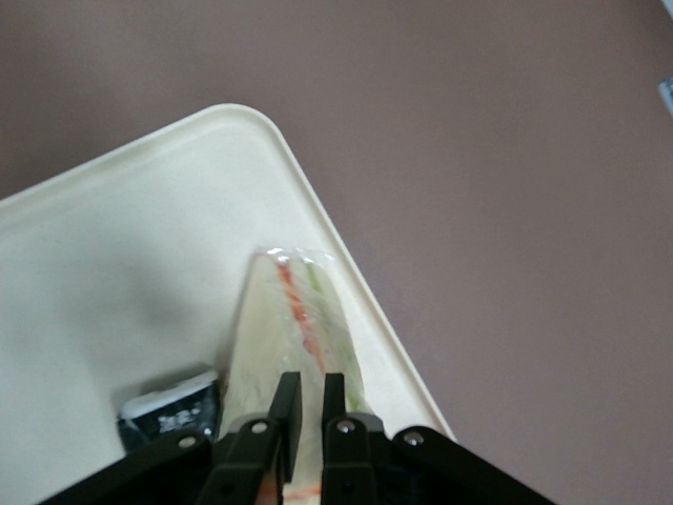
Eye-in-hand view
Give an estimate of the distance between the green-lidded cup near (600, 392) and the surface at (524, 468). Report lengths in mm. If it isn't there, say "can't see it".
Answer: can't see it
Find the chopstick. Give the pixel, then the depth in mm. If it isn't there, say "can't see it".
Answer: can't see it
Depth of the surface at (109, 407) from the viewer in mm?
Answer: 241 mm from the camera.
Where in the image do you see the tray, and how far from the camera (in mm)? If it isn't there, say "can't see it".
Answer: (116, 254), 248 mm
